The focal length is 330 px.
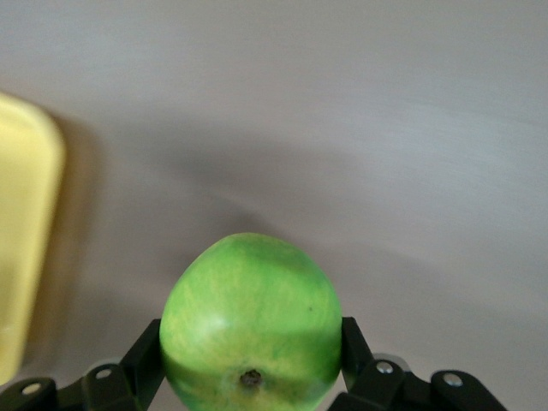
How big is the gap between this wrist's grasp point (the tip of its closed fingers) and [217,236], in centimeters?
12.7

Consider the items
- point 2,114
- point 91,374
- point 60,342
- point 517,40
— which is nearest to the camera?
point 91,374

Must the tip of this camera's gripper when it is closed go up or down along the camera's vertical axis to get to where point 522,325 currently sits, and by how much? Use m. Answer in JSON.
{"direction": "down", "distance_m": 0.033}

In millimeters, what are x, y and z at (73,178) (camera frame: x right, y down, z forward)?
(-178, -25, 288)

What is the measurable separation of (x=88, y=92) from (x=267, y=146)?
0.16 m

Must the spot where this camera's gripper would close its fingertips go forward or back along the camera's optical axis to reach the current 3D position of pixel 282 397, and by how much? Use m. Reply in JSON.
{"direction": "back", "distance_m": 0.041}

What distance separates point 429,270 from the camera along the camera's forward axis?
0.852ft

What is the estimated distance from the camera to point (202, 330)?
0.12m

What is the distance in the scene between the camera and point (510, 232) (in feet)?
0.81

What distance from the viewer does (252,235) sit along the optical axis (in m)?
0.17

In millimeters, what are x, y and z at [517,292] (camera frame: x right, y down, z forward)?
(186, 66, 253)

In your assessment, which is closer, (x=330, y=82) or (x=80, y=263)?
(x=330, y=82)

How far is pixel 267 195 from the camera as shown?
10.52 inches

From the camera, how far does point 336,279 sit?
0.892 feet

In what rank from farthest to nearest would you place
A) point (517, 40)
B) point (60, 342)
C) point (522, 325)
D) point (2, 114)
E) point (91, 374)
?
point (60, 342) → point (2, 114) → point (522, 325) → point (517, 40) → point (91, 374)

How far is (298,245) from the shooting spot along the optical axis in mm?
271

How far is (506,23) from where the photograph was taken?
0.731ft

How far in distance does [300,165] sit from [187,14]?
14.4 centimetres

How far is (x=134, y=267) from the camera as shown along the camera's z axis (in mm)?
295

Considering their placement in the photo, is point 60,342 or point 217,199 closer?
point 217,199

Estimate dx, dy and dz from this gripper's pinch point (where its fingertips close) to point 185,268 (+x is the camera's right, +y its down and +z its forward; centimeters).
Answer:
(-6.8, -0.6, 12.6)

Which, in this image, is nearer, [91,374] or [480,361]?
[91,374]

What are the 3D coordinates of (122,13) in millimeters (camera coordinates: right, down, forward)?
(-120, -152, 257)

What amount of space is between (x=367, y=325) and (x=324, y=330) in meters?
0.17

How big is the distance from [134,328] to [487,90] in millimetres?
351

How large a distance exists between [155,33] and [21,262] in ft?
0.78

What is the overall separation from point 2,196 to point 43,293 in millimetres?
97
